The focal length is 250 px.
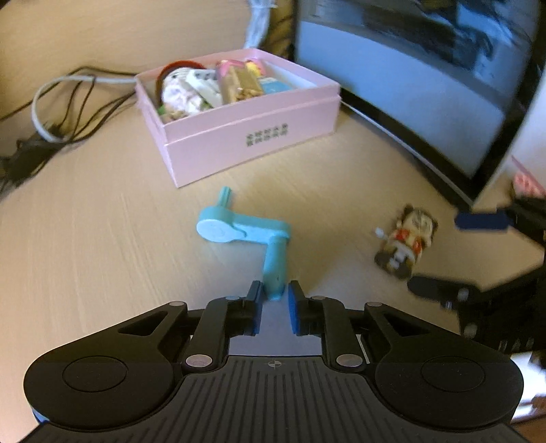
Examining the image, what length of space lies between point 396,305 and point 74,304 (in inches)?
9.75

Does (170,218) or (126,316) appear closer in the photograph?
(126,316)

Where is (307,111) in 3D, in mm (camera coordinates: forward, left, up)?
(248, -34, 119)

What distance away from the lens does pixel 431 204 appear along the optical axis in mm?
233

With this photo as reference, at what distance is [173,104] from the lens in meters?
0.21

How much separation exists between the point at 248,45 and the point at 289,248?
0.38m

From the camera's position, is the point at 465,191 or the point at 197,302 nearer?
the point at 197,302

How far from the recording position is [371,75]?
0.865ft

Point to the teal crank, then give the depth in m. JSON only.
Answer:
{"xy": [253, 232], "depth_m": 0.183}

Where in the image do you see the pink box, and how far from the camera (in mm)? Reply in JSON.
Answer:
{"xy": [239, 136], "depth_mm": 224}

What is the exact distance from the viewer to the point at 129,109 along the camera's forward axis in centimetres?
33.7

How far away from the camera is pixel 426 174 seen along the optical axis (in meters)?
0.26

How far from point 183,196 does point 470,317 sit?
238mm

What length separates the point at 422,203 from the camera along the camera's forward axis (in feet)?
0.76

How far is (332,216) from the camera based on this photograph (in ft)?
0.70

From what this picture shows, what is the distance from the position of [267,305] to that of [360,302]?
66mm

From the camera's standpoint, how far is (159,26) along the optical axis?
278 mm

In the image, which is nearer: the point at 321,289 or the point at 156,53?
the point at 321,289

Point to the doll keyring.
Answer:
(404, 244)

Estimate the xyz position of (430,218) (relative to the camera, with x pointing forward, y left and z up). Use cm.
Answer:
(18.7, -13.2, 0.6)
